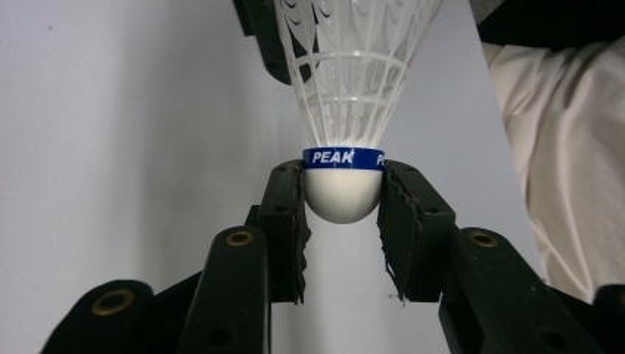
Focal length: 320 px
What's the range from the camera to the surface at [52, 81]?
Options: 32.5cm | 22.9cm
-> 22.9cm
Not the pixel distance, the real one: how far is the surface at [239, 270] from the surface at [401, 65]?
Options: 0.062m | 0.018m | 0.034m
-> 0.062m
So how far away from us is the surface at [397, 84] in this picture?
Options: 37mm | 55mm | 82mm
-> 82mm
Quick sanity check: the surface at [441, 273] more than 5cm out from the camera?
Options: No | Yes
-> Yes
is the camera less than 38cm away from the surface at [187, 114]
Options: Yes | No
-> Yes
